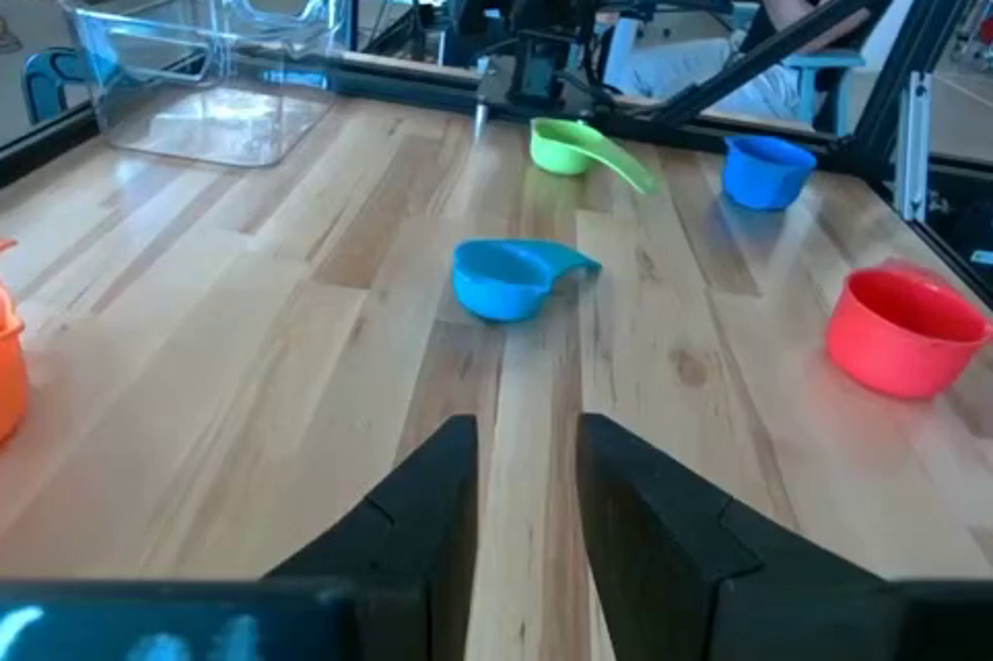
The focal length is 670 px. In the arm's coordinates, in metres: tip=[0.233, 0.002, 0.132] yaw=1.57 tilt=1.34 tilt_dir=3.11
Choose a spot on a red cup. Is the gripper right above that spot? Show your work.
Red cup: at (884, 332)
Spot straight below the gripper: below the image
Offset right in the image: about 0.233 m
Offset up in the image: about 0.229 m
Image right, in the arm's axes = (cos(yaw), sin(yaw)) = (cos(1.57), sin(1.57)) = (0.001, 1.000)
Image up, in the arm's axes = (-sin(yaw), cos(yaw)) = (-1.000, 0.001)
Move = offset right * image right + offset up * image up = 0.233 * (0.001, 1.000) + 0.229 * (-1.000, 0.001) = (-0.229, 0.233) m
Goal = tip + move = (0.233, 0.002) + (-0.229, 0.233) = (0.004, 0.235) m
Length of the move = sqrt((-0.229)^2 + 0.233^2) = 0.327 m
Lined up (within 0.02 m)? 0.327 >= 0.02, so no
